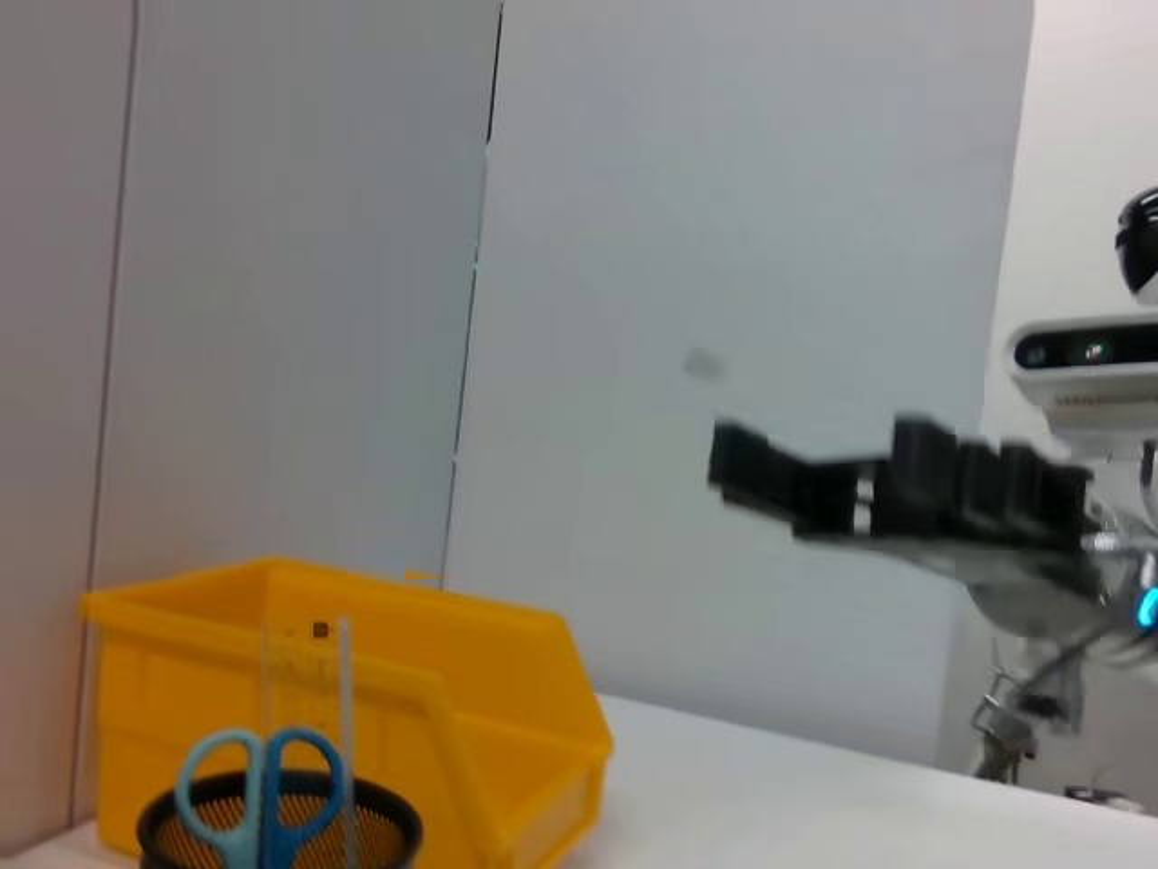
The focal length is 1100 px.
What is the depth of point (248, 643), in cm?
47.3
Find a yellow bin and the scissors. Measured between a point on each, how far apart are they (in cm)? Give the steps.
Yellow bin: at (480, 723), depth ≈ 57.5 cm
Scissors: at (259, 842), depth ≈ 34.6 cm
Gap across the image ≈ 5.5 cm
Depth gap = 57.5 - 34.6 = 22.9 cm
Straight-line distance = √(gap across the image² + depth gap²) = √(5.5² + 22.9²) = 23.6 cm
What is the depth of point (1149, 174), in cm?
217.6
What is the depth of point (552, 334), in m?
0.89
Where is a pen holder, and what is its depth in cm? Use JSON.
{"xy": [388, 828], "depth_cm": 35.9}
